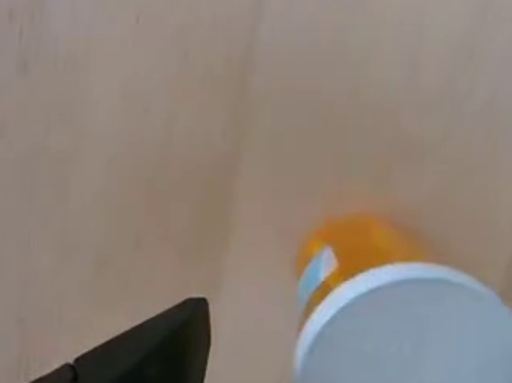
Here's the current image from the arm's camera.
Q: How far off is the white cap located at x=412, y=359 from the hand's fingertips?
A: ~0.6 inches
